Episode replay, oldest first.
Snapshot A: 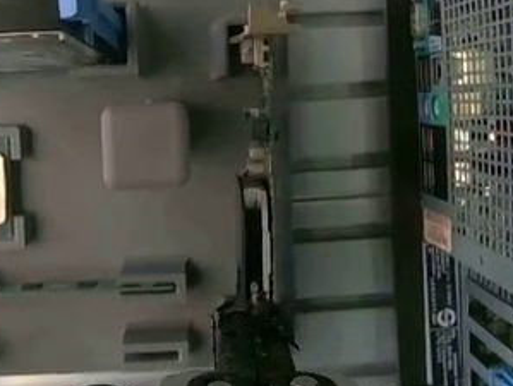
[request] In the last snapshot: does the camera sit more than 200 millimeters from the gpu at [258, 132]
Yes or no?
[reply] yes
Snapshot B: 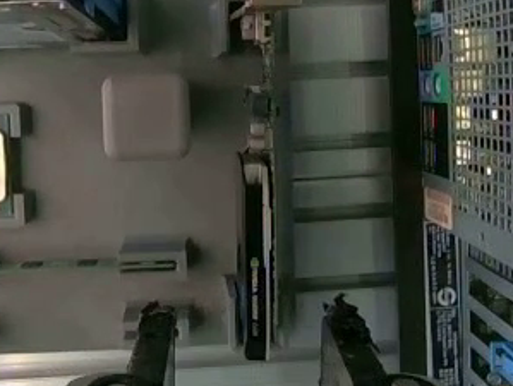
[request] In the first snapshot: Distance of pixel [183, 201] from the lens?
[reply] ~371 millimeters
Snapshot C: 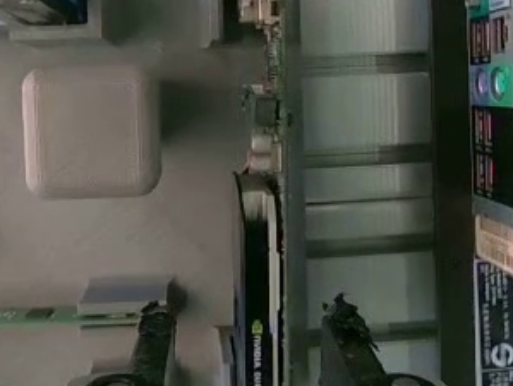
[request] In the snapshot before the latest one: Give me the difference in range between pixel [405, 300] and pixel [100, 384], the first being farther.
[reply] ~273 millimeters
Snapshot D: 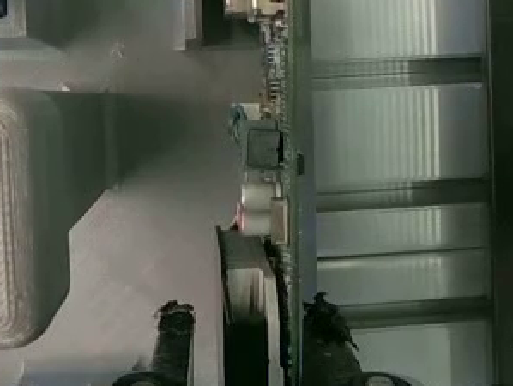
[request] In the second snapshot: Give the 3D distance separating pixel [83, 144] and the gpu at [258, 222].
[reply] ~119 millimeters
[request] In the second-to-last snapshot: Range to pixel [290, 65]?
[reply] ~209 millimeters
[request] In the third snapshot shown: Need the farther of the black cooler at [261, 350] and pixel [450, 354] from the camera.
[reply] pixel [450, 354]
